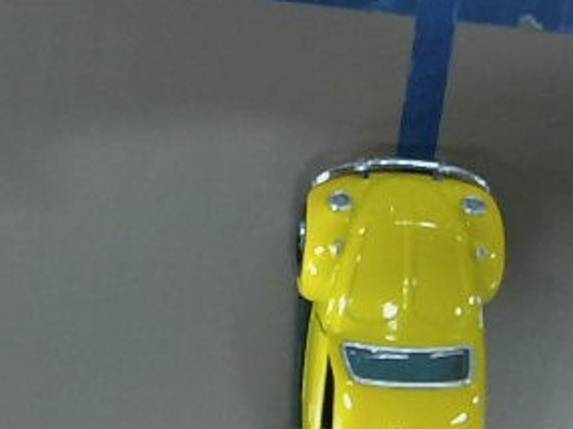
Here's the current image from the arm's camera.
The photo places the spot at (357, 277) at a depth of 20.0 cm.
By my estimate, the spot at (497, 331) is 24.4 cm from the camera.
The distance separating the spot at (431, 5) and the spot at (445, 89) is roughly 2.1 cm.
